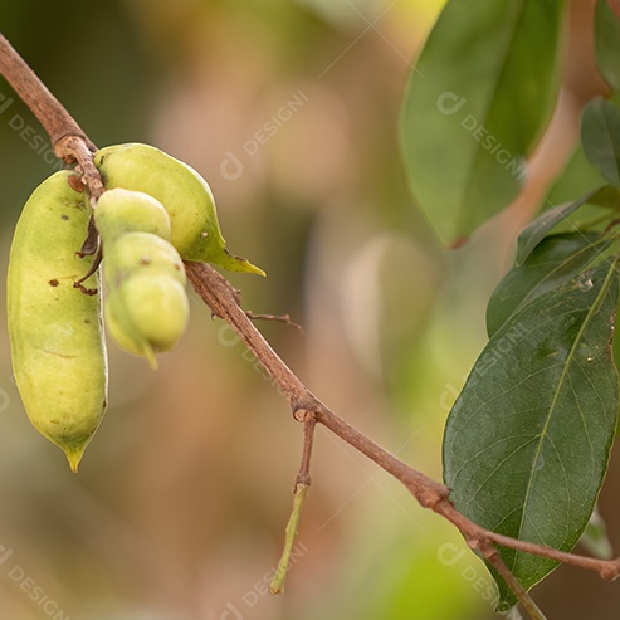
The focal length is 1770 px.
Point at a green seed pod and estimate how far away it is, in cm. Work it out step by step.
Position in the image: (57, 321)
Endpoints: (45, 179), (73, 469)
Span in the image = sqrt((73 - 45)^2 + (469 - 179)^2) = 291 px
Actual span ≈ 6.3 cm
Distance = focal length * actual span / span in the image = 1770 * 6.3 / 291 = 38.3 cm
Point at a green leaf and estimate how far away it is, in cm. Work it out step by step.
Position in the image: (538, 420)
Endpoints: (501, 608), (576, 274)
Span in the image = sqrt((576 - 501)^2 + (608 - 274)^2) = 342 px
Actual span ≈ 8.0 cm
Distance = focal length * actual span / span in the image = 1770 * 8.0 / 342 = 41.4 cm
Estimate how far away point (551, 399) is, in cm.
41.5
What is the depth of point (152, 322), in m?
0.332
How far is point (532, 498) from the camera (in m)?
0.407
